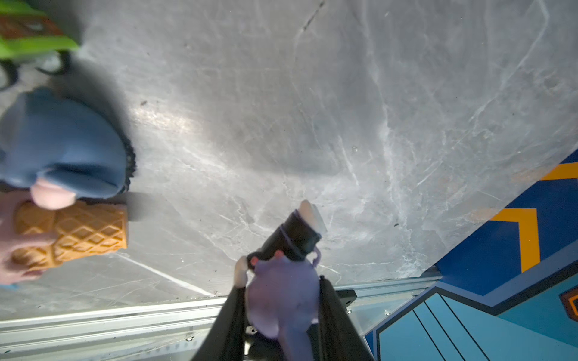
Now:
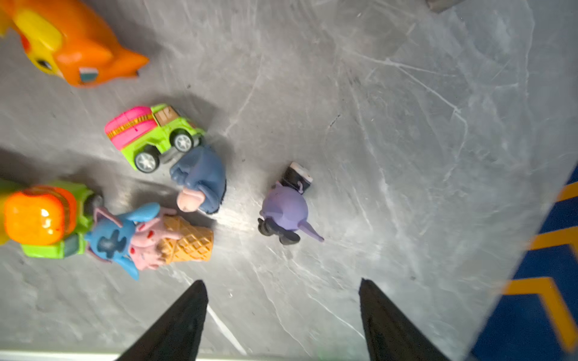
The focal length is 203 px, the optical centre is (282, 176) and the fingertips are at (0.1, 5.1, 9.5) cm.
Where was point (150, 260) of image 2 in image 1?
[6, 279]
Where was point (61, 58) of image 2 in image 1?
out of view
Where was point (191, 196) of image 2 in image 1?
[52, 189]
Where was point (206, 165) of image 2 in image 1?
[44, 134]
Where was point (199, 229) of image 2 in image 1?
[100, 213]
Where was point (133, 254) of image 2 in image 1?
out of view
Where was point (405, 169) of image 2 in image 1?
[422, 104]
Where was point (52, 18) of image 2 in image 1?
out of view
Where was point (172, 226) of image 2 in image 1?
[37, 224]
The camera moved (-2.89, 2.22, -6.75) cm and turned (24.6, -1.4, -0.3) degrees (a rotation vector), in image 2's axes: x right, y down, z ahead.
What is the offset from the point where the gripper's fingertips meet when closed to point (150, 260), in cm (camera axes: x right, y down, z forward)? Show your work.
Same point in image 1: (6, 279)
Lens distortion: small
Without the rotation = (6, 279) rotated by (-24.6, 1.4, 0.3) degrees = (-90, 420)
Disparity in x = -90 - 150 = -240 px
Pixels from centre = -90 - 282 = -372 px
Depth = (focal length * move right - pixels from centre * move ahead) / disparity = (203 * (-2.89) - (-372) * (-6.75)) / (-240) = (-586.67 - 2511) / (-240) = -3097.67 / (-240) = 12.9 cm
Right of the camera: about -8.4 cm
Down from the camera: about 5.0 cm
From the fingertips = (right, down, depth) - fingertips = (-8.4, 5.0, 12.9) - (0.1, 5.1, 9.5) = (-8.5, -0.1, 3.4) cm
Between the fingers? no
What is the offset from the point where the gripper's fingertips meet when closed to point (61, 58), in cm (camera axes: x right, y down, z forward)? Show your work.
Same point in image 1: out of view, so can't triangulate
Estimated depth: about 9.7 cm
Right of the camera: about -10.6 cm
Down from the camera: about -5.3 cm
From the fingertips = (right, down, depth) - fingertips = (-10.6, -5.3, 9.7) - (0.1, 5.1, 9.5) = (-10.7, -10.4, 0.2) cm
Between the fingers? no
